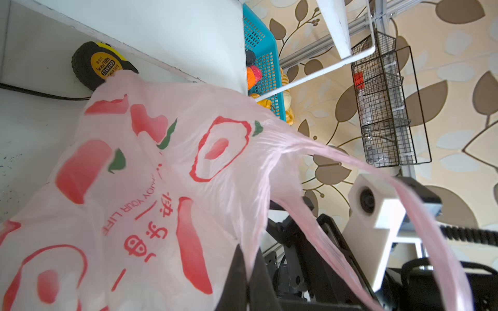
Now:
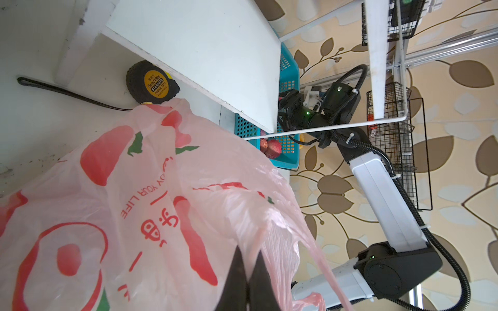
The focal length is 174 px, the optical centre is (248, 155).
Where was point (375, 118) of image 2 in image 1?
[342, 58]
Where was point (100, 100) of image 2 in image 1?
[46, 91]
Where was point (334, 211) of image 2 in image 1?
[333, 181]
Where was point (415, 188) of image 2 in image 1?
[411, 142]
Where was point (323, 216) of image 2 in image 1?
[322, 188]
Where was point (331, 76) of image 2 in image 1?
[312, 42]
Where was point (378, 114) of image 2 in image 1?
[342, 50]
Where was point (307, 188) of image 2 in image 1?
[304, 164]
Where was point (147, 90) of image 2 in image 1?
[97, 74]
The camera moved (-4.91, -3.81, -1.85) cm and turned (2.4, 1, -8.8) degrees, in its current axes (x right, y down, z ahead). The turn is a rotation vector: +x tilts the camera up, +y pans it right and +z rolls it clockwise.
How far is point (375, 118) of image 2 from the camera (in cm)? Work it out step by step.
In image 1: (342, 58)
Lens distortion: small, but non-square pixels can throw off triangulation
Estimated depth: about 24.4 cm
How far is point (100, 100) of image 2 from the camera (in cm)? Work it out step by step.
In image 1: (46, 91)
Lens distortion: small
Without the rotation = (46, 91) rotated by (-2.4, -1, 8.8) degrees = (54, 68)
Parallax in x = 54 - 100 = -46 px
Pixels from centre = 54 - 248 = -194 px
Depth = (focal length * move right - pixels from centre * move ahead) / parallax = (174 * (-4.91) - (-194) * (-1.85)) / (-46) = (-854.34 - 358.9) / (-46) = -1213.24 / (-46) = 26.4 cm
